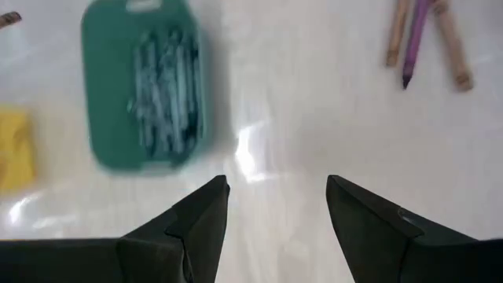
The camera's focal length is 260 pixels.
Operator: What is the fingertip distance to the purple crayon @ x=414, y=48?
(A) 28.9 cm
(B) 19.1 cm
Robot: (B)
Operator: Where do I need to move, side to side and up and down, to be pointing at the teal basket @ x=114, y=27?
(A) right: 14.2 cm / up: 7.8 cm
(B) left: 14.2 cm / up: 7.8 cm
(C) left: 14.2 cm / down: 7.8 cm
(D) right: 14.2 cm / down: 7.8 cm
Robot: (B)
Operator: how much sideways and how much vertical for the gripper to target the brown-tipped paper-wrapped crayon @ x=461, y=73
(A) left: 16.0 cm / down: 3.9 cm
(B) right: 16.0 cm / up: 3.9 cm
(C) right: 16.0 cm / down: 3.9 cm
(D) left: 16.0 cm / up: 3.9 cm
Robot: (B)
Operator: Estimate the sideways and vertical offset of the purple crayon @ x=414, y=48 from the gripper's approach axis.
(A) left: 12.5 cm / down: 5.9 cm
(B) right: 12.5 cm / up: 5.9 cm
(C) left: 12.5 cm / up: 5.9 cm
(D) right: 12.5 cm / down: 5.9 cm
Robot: (B)
